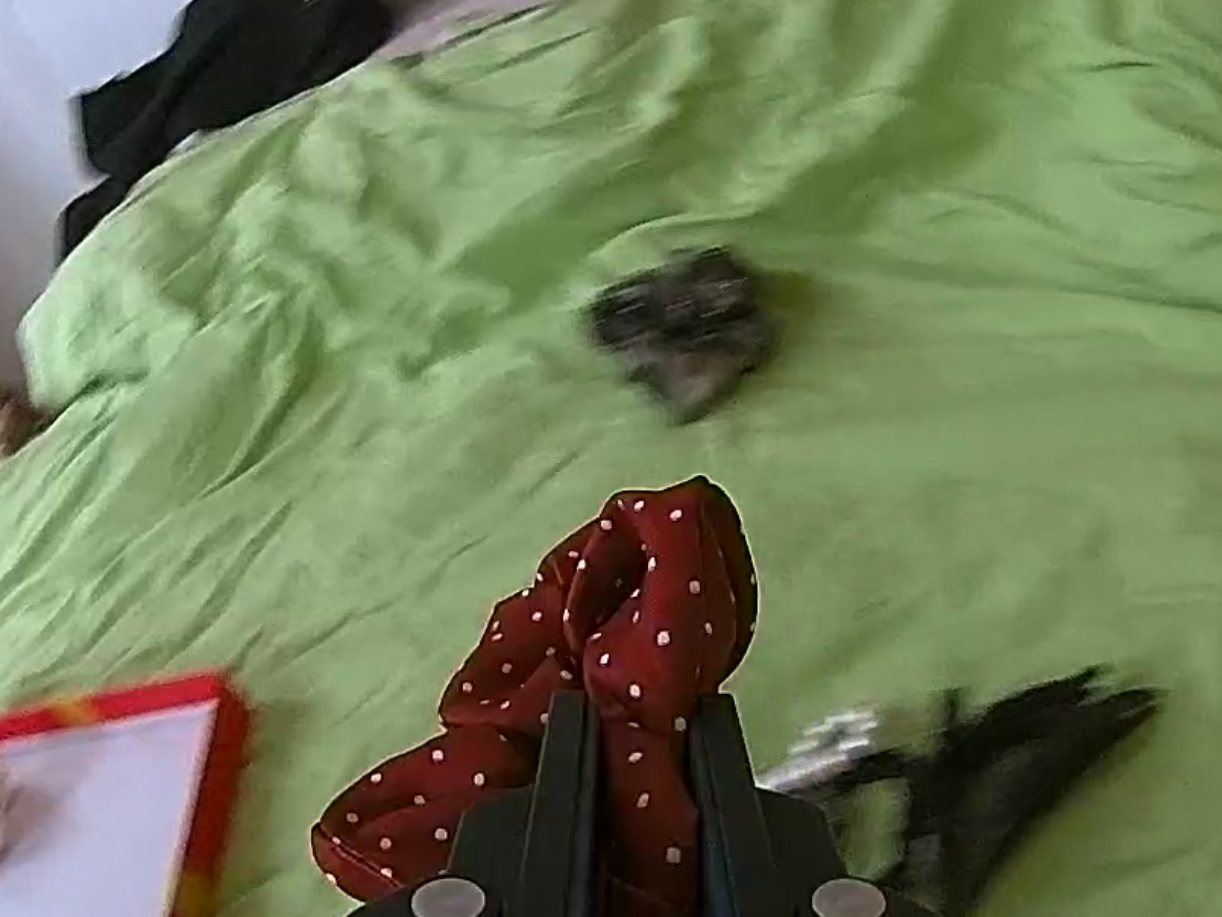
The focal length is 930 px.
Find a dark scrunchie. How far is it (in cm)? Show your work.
Pixel: (685, 327)
Endpoints: (627, 378), (749, 266)
Apparent size = sqrt((749 - 627)**2 + (378 - 266)**2) = 166 px
Actual size ~ 8.5 cm
Depth = focal length * actual size / apparent size = 930 * 8.5 / 166 = 47.6 cm
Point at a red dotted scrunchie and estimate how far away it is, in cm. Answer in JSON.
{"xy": [632, 630], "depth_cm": 12.2}
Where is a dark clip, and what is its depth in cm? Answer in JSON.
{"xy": [1011, 752], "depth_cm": 27.1}
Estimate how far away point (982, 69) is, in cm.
46.8
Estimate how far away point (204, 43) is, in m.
0.702
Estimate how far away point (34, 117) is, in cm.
88.5
